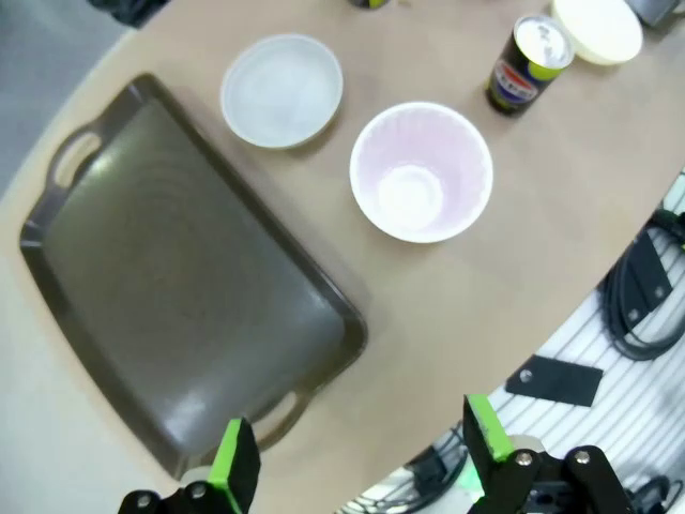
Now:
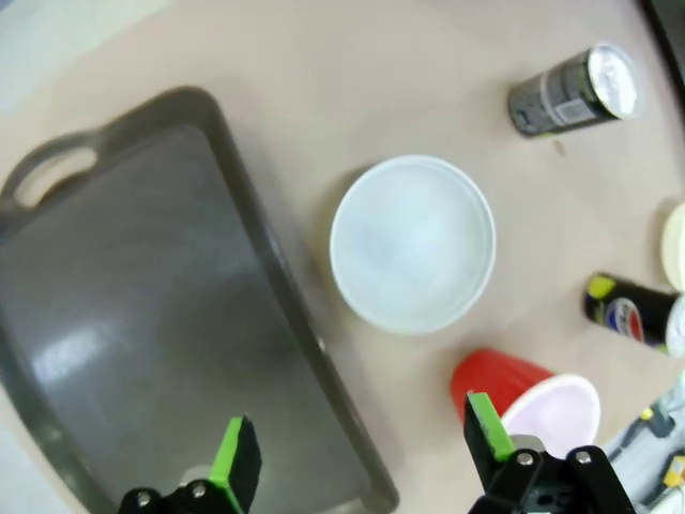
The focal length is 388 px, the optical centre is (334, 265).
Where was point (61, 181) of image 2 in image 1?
[83, 161]
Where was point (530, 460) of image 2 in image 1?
on the gripper
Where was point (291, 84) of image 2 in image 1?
[198, 48]
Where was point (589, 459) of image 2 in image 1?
on the gripper
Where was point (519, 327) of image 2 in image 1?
hidden
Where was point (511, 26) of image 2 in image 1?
out of view
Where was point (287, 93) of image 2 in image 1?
[197, 54]
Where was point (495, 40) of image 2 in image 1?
out of view
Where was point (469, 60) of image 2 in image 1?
out of view
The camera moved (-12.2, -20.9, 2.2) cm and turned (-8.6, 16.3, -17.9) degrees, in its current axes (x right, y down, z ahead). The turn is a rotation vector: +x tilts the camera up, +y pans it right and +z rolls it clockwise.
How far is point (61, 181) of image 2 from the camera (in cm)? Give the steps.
Same point in image 1: (83, 161)
Lens distortion: too large to triangulate
Depth ≈ 23.3 cm
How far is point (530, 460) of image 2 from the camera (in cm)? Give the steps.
Same point in image 1: it moves with the camera, so can't triangulate
Depth ≈ 8.5 cm
